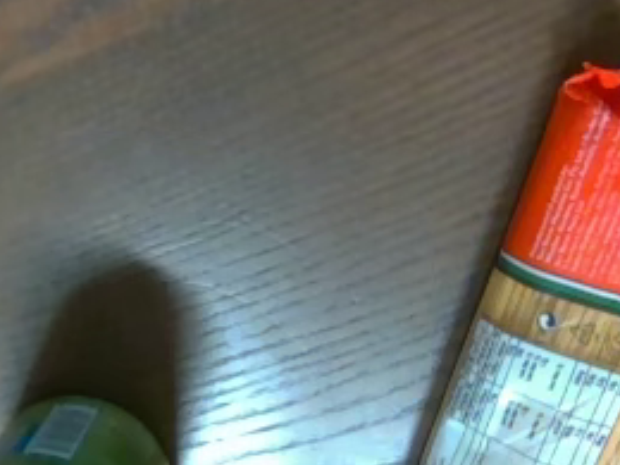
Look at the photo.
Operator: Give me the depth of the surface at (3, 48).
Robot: 23.9 centimetres
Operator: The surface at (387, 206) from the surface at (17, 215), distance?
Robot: 12.3 centimetres
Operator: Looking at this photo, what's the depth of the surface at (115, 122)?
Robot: 24.3 centimetres
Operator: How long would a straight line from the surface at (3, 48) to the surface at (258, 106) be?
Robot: 8.4 centimetres
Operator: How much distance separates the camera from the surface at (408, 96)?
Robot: 23.8 centimetres
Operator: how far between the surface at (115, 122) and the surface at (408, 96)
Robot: 9.1 centimetres
